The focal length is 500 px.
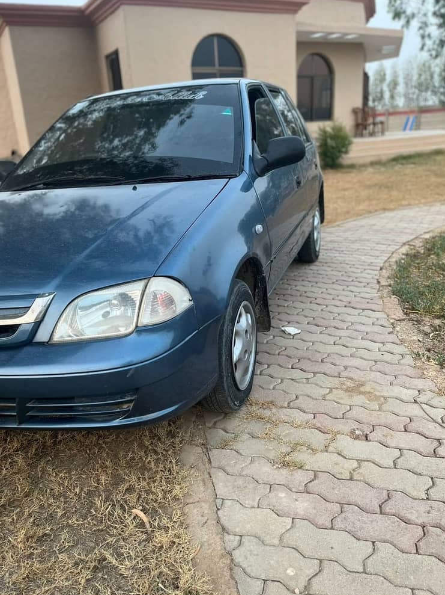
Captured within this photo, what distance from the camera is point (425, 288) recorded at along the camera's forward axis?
15.4ft

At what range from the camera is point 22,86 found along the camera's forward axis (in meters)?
12.6

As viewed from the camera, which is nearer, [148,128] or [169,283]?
[169,283]

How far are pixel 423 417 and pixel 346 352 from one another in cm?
90

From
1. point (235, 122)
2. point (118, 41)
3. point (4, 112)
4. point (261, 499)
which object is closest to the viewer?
point (261, 499)

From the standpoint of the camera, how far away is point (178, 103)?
356 cm

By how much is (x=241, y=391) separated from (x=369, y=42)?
1913 centimetres

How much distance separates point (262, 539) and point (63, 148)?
2.89m

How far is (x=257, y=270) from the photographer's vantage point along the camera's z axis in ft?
10.2

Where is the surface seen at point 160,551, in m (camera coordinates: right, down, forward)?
(-0.25, 1.01, 2.01)

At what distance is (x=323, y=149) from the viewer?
15.1 m

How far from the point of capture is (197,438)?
2723 millimetres

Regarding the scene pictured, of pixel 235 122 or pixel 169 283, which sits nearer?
pixel 169 283

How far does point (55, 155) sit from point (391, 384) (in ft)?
9.08

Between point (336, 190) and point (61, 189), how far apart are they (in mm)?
9303

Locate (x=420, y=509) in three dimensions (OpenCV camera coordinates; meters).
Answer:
(0.85, 0.90, 2.16)

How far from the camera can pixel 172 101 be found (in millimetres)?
3603

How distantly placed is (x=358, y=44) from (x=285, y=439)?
19.3m

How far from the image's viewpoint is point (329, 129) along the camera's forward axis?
15.7 m

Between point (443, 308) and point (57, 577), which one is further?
point (443, 308)

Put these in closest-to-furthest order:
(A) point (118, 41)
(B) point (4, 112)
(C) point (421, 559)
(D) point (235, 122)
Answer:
(C) point (421, 559)
(D) point (235, 122)
(A) point (118, 41)
(B) point (4, 112)

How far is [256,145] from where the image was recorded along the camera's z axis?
3415 millimetres

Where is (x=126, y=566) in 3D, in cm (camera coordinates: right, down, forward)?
(-37, 104, 195)
